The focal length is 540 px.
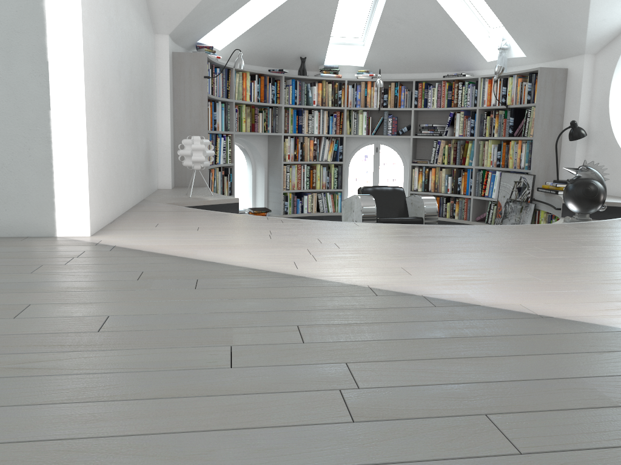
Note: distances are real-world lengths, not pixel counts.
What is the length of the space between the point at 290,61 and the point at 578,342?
6.49 meters

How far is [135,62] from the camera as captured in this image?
160 inches

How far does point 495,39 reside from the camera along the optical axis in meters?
6.86

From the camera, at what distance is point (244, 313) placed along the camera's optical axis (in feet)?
5.20

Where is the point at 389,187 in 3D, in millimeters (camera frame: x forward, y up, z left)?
(5958, 322, -877)

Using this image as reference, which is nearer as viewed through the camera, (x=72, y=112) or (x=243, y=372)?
(x=243, y=372)

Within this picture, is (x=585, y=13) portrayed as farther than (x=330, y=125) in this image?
No

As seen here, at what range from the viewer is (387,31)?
7.01 metres

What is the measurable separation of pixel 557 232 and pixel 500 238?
0.48m

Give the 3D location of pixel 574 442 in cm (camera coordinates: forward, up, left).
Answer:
(93, -39, -46)

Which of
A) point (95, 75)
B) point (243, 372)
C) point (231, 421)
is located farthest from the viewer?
point (95, 75)

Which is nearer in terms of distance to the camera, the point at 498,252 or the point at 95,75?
the point at 498,252

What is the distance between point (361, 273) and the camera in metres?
2.10

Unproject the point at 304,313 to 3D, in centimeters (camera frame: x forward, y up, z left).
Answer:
(160, -29, 2)

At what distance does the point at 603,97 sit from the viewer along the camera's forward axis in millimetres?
5654

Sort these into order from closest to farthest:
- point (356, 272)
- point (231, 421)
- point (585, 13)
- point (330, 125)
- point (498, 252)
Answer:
point (231, 421) → point (356, 272) → point (498, 252) → point (585, 13) → point (330, 125)

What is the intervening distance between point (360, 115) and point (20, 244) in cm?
568

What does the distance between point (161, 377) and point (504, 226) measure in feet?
8.78

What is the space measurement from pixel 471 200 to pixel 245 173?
2242cm

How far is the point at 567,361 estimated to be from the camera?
128 cm

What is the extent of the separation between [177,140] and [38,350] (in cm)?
445

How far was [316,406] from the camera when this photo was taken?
1044 millimetres

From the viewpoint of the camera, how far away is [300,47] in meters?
7.13
